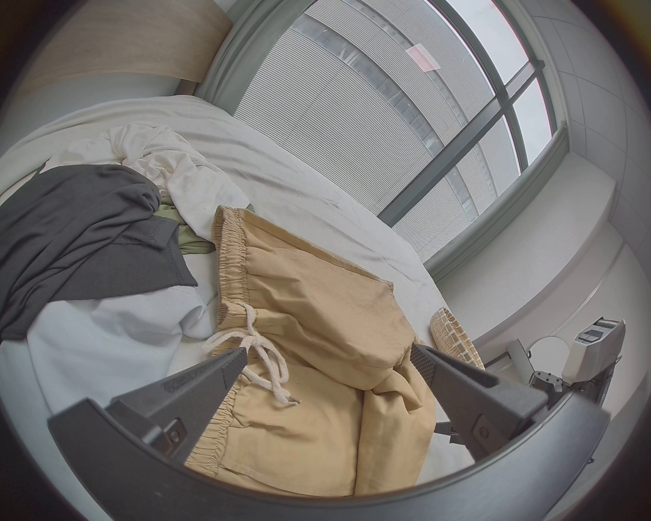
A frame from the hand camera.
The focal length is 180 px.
- Pixel (434, 327) — depth?
[A] 139 millimetres [B] 256 millimetres [C] 866 millimetres [D] 471 millimetres
- D
- i need the depth for pixel (302, 154)
[A] 1043 millimetres [B] 2144 millimetres [C] 4408 millimetres [D] 9062 millimetres
- A
- In terms of distance to the camera, which is greater: pixel (310, 172) or pixel (266, 398)?
[A] pixel (266, 398) [B] pixel (310, 172)
- B
- Estimate depth: pixel (385, 135).
[A] 2267 millimetres [B] 1015 millimetres [C] 1517 millimetres [D] 3388 millimetres
- B
